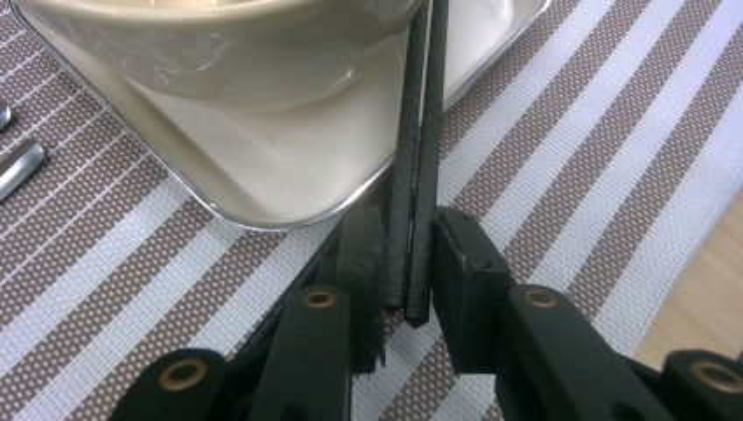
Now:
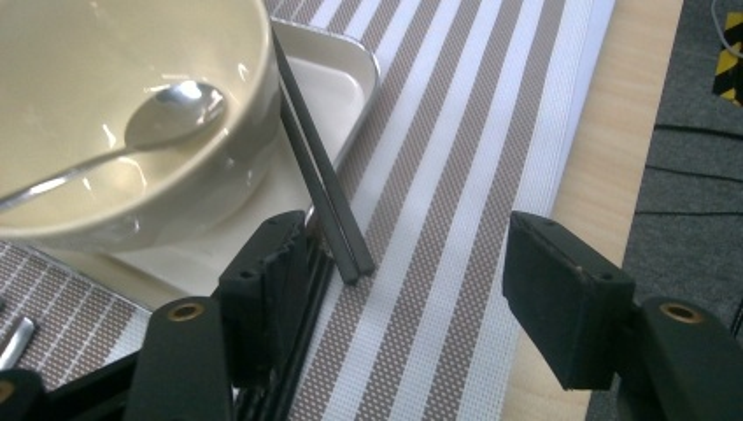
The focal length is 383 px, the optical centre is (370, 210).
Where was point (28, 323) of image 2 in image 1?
[39, 151]
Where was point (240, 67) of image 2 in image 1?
out of view
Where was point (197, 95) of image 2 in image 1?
out of view
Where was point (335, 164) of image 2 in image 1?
[464, 84]
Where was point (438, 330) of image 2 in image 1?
hidden
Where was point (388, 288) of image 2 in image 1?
hidden
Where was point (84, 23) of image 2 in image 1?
out of view
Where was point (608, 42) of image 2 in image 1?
out of view
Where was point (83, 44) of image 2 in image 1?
out of view
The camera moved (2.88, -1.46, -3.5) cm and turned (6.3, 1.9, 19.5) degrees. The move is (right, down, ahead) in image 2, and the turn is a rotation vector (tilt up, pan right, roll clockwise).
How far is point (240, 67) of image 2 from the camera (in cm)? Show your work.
Same point in image 1: out of view, so can't triangulate
Estimated depth ≈ 17.2 cm
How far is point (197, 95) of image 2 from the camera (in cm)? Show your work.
Same point in image 1: out of view, so can't triangulate
Estimated depth ≈ 17.6 cm
